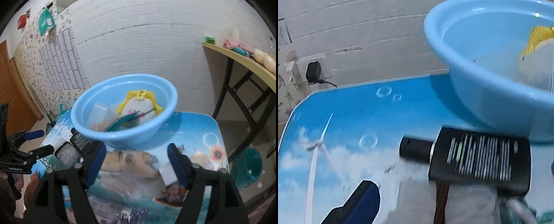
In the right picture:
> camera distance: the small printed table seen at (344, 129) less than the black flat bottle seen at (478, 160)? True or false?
False
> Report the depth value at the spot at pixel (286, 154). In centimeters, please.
Around 25.2 cm
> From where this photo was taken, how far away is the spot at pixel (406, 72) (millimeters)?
Around 855 mm
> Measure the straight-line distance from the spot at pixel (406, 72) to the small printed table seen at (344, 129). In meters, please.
Around 0.609 m
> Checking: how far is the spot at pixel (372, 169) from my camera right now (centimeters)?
Around 22.9 cm
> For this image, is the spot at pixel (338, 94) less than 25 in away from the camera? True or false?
True
